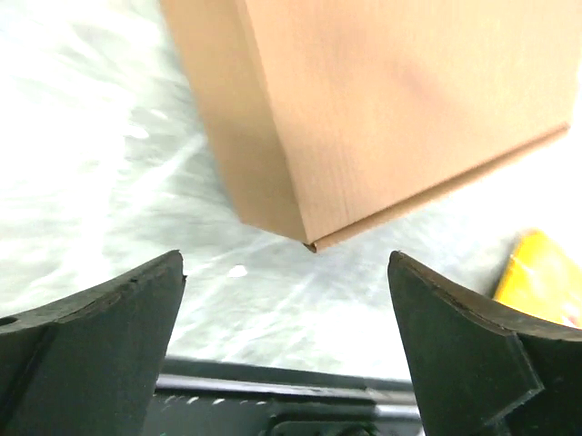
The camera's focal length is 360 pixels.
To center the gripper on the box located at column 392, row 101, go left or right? right
